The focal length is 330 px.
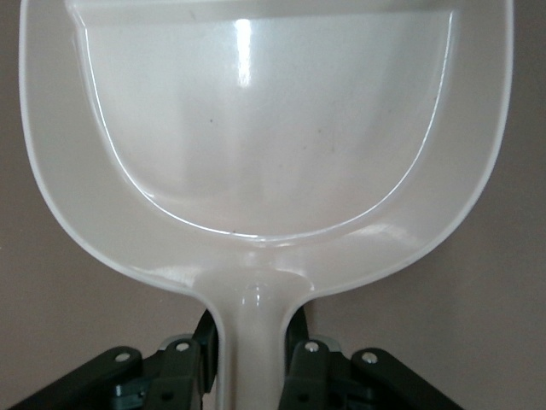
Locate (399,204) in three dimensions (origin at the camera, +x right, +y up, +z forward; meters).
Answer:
(0.068, 0.002, 0.181)

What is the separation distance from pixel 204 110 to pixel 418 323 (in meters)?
0.18

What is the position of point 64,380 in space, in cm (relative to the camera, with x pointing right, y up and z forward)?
(-6.3, -5.2, 9.8)

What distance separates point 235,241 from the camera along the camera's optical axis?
19.0cm

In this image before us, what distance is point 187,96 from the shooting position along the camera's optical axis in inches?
7.58

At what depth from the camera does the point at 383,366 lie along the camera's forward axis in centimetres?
10.5

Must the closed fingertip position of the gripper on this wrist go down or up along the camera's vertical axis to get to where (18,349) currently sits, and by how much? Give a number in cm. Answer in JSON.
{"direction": "down", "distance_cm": 3.6}

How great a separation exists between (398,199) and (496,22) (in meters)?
0.10

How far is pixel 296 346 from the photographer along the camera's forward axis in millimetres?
119

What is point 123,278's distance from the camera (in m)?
0.22

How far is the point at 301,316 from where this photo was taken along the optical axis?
0.15m

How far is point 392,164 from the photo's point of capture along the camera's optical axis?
7.44 inches

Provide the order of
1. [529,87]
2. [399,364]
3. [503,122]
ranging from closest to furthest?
[399,364]
[503,122]
[529,87]

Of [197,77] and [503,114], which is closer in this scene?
[503,114]

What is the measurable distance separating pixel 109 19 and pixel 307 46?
115mm

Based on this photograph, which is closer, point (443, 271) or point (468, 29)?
point (468, 29)

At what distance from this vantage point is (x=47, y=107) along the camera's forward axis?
6.51 inches

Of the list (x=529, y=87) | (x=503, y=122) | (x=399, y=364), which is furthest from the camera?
(x=529, y=87)

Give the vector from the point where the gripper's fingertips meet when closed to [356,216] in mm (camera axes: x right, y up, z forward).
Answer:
(57, 58, 29)

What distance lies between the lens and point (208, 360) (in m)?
0.13

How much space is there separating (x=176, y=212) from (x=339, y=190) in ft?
0.32

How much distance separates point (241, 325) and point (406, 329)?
0.396 feet

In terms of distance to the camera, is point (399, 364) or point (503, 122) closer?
point (399, 364)

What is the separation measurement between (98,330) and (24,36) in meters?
0.18

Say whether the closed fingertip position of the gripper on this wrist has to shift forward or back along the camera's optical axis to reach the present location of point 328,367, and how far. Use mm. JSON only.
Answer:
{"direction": "back", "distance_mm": 58}

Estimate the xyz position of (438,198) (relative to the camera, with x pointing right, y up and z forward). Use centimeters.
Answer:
(8.1, 0.5, 16.3)

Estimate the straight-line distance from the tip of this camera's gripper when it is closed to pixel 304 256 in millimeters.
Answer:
46
